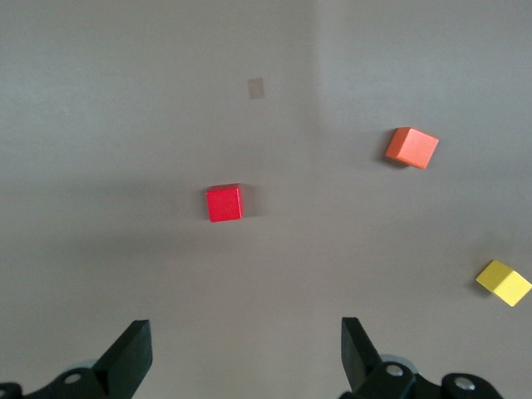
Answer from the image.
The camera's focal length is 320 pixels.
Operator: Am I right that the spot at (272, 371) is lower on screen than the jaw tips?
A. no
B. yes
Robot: B. yes
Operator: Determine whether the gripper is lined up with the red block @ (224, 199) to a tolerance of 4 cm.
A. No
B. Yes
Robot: A. No
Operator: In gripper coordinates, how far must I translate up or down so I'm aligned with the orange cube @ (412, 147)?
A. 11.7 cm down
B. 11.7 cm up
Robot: B. 11.7 cm up
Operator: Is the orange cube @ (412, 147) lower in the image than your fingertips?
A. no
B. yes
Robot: A. no
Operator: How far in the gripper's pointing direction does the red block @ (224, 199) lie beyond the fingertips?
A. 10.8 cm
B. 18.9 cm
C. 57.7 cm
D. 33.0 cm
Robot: D. 33.0 cm
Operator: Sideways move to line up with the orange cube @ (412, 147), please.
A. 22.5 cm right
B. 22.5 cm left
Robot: A. 22.5 cm right
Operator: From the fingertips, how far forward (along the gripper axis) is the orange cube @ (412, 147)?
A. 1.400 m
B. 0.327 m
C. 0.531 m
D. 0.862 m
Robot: B. 0.327 m
